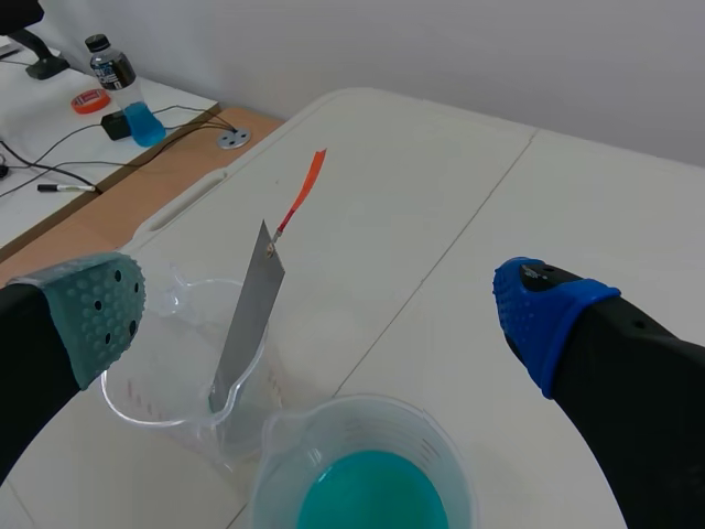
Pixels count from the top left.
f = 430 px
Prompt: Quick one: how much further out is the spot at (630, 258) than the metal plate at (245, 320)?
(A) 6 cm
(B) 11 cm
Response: (B)

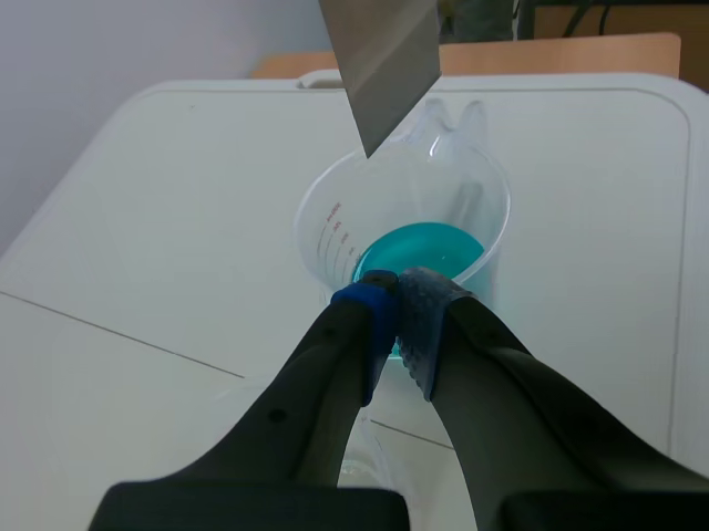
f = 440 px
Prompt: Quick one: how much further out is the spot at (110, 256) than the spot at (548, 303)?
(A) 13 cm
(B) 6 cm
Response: (A)

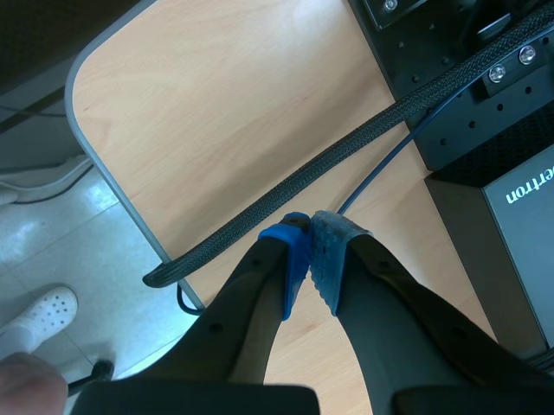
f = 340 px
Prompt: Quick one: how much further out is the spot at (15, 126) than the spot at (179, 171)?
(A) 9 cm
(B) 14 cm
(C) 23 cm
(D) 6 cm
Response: (C)

